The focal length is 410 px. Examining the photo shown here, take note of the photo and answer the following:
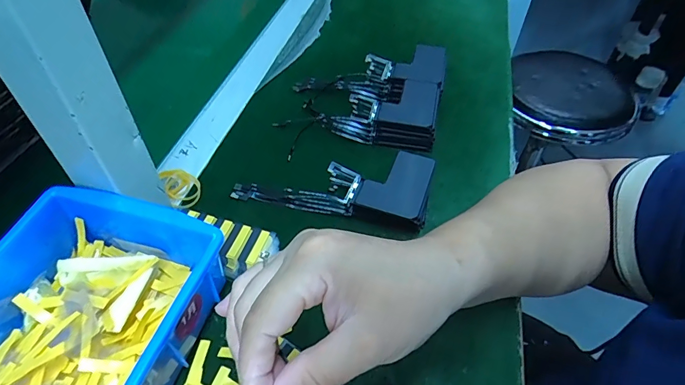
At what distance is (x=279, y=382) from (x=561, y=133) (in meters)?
0.901

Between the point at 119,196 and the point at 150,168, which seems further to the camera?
the point at 150,168

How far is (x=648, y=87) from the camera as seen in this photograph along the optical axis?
5.408ft

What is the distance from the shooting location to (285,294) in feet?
0.561

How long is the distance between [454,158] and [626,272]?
17.9 centimetres

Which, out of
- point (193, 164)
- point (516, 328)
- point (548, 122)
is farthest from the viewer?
point (548, 122)

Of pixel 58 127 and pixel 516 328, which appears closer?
pixel 58 127

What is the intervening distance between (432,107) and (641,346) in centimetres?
27.7

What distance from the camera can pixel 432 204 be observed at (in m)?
0.378

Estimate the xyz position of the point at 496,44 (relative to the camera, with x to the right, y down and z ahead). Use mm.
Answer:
(209, -201, 554)

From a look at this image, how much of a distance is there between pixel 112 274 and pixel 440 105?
36.1 centimetres

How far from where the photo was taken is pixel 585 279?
11.52 inches

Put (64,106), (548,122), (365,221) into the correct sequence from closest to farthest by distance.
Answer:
(64,106) < (365,221) < (548,122)

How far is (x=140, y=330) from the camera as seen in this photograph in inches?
10.60

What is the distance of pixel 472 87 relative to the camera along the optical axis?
49.2 centimetres

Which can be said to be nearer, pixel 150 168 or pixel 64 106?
pixel 64 106

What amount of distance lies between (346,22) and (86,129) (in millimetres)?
443

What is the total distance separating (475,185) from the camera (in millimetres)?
395

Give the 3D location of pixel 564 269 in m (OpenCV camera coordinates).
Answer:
(0.150, 0.052, 0.275)

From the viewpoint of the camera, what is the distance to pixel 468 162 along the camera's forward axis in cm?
41.4

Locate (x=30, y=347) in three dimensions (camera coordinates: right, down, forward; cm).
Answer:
(-19.7, 9.8, 25.6)

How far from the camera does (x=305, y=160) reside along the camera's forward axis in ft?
1.326

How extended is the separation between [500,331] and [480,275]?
112 millimetres
